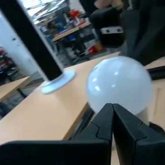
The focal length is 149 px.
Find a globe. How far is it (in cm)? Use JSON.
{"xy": [119, 89], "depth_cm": 11.7}
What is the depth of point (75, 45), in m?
3.234
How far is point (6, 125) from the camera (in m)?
0.910
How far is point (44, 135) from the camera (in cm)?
63.1
